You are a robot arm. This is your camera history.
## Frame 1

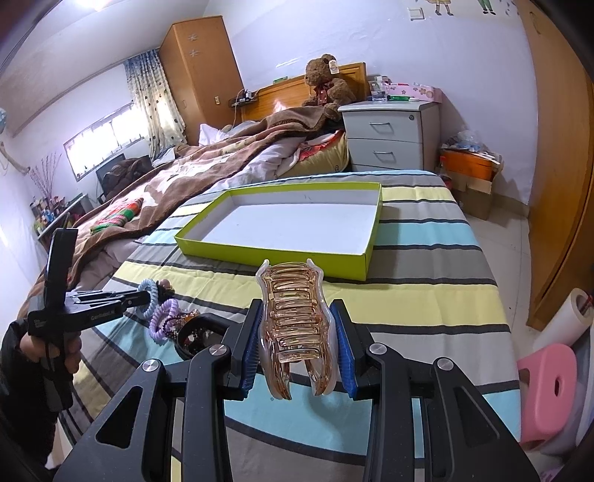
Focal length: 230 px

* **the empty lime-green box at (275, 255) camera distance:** 0.234m.
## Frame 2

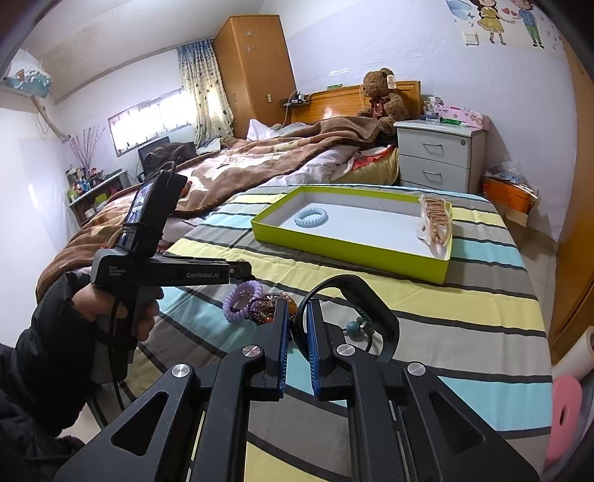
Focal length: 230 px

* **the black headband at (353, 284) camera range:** 0.130m.
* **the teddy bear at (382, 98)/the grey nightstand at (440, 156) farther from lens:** The teddy bear.
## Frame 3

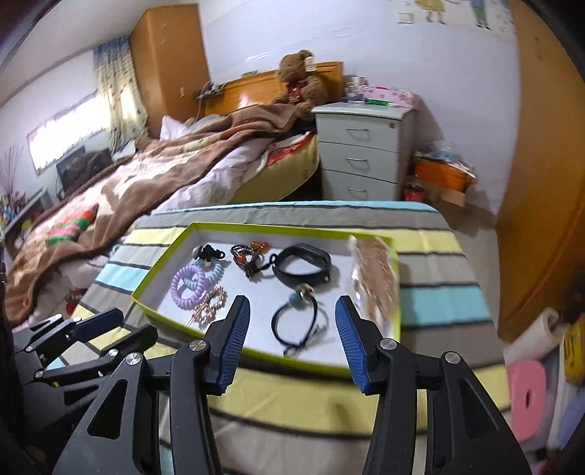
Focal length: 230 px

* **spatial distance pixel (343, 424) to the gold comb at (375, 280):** 0.125m.
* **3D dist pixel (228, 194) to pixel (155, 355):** 0.593m.
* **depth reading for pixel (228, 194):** 0.706m.
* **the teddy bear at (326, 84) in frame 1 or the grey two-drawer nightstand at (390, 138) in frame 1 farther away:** The teddy bear.
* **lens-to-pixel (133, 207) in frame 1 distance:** 0.816m.
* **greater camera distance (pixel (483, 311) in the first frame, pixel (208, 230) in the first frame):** Pixel (208, 230) in the first frame.
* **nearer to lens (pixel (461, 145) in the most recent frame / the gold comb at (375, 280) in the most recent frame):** The gold comb at (375, 280) in the most recent frame.
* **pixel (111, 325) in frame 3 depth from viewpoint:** 0.146m.
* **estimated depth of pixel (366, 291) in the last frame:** 0.176m.
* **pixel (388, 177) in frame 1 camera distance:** 0.375m.
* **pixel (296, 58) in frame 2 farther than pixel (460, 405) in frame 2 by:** 1.737m.
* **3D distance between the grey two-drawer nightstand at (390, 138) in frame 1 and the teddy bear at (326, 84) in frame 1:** 0.535m.
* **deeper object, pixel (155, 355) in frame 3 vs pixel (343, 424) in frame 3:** Pixel (155, 355) in frame 3.
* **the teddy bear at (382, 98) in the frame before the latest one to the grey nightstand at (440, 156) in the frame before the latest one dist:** 0.524m.
